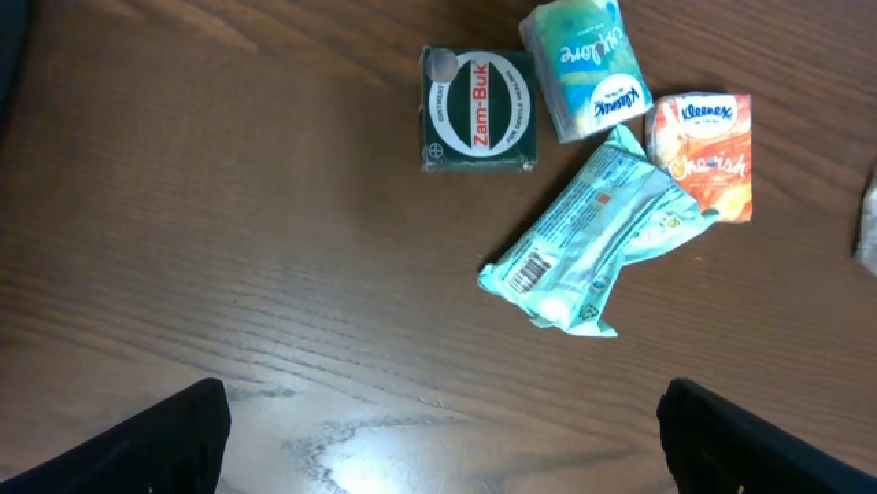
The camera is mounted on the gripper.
Compute the distance between the fingertips and the packets at (589, 239).
171 mm.
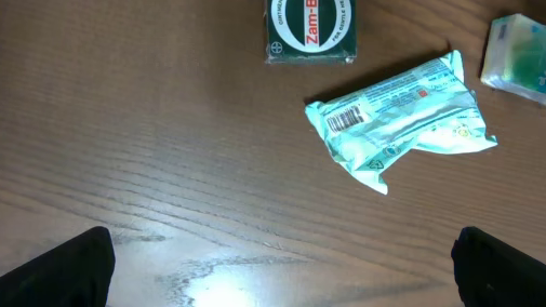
Compute the distance between the fingertips and the barcode at (344, 122).
159 mm.
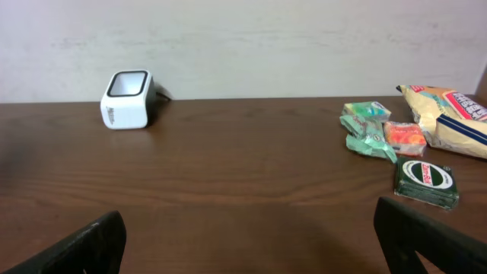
Compute the distance between the fingertips and the tin at (426, 181).
317 mm.
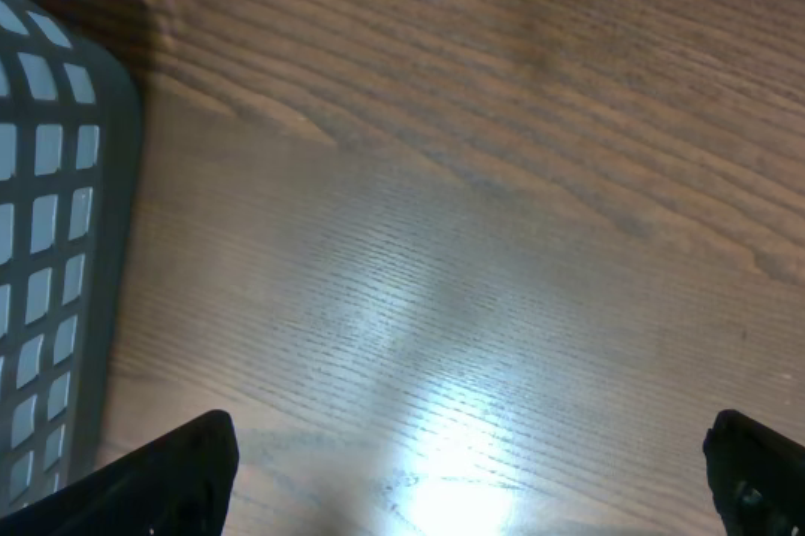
Compute the distance between the fingertips and the basket at (30, 223).
226 mm.
